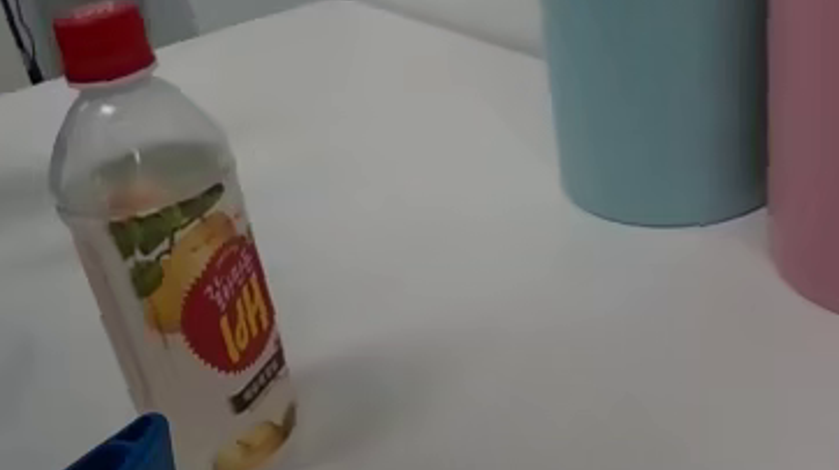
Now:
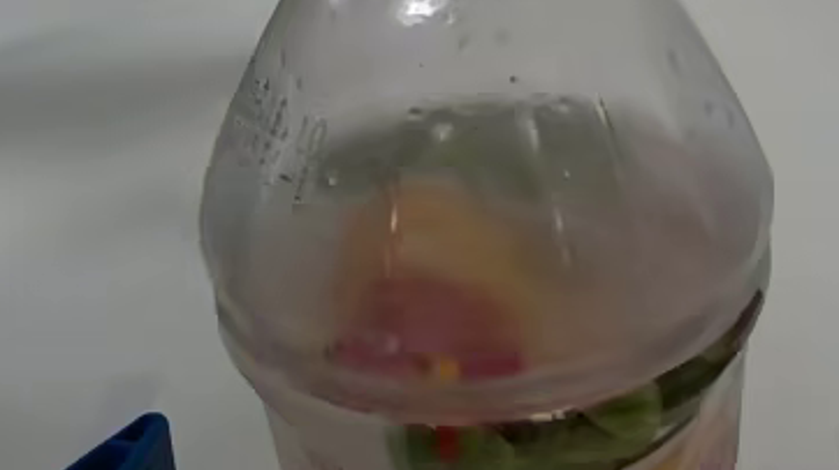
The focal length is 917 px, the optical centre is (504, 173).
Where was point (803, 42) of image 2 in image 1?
[463, 113]
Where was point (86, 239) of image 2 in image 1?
out of view
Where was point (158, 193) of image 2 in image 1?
[33, 248]
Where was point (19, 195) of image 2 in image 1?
out of view
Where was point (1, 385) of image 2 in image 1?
out of view
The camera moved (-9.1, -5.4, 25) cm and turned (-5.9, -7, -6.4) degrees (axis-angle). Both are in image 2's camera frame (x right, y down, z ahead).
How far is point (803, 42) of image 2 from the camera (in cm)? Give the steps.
In image 1: (463, 113)
Lens distortion: small
With the camera's turn undone = (463, 113) rotated by (5.9, 7, 6.4) degrees = (588, 19)
Disparity in x = 588 − 803 = -215 px
Pixels from centre = 588 − 504 = 84 px
Depth = (focal length × move right − pixels from centre × move ahead) / disparity = (917 × (-9.1) − 84 × 25) / (-215) = (-8344.7 − 2100) / (-215) = -10444.7 / (-215) = 48.6 cm
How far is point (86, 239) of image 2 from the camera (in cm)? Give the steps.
In image 1: out of view, so can't triangulate
Depth ≈ 36.6 cm
